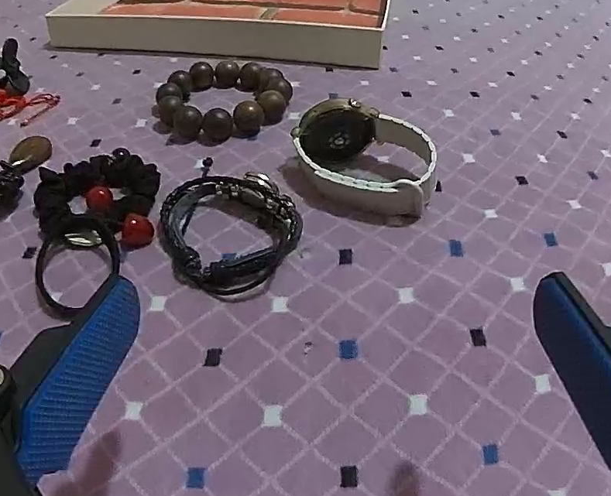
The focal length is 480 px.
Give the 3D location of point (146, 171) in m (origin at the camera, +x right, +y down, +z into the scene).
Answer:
(-0.084, -0.038, 0.242)

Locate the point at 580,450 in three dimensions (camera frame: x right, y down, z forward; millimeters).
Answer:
(105, 87, 156)

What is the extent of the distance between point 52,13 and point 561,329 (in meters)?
0.49

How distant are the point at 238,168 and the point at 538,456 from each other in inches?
8.37

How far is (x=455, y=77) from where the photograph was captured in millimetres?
354

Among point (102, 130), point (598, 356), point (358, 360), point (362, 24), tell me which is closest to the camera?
point (598, 356)

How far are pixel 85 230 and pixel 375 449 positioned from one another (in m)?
0.17

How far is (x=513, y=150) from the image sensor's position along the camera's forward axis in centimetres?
28.1

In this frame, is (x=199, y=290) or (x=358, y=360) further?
(x=199, y=290)

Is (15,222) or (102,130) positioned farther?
(102,130)

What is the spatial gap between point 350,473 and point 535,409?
0.249 ft

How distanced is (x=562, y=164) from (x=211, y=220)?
0.21m

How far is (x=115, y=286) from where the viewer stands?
10.7 centimetres

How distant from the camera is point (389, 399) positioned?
0.576 feet

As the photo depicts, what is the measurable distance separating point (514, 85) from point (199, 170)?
26.0cm

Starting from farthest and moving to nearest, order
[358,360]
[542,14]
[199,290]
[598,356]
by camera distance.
[542,14] > [199,290] > [358,360] > [598,356]

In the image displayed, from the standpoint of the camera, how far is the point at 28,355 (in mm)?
81

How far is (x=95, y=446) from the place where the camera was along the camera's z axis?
0.528ft

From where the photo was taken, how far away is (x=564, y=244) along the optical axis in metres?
0.22

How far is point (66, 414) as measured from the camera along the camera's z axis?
0.08 m

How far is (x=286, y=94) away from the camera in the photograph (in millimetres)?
311

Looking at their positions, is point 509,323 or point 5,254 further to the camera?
point 5,254

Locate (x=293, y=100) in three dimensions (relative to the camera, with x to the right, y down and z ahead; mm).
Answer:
(-9, -103, 325)
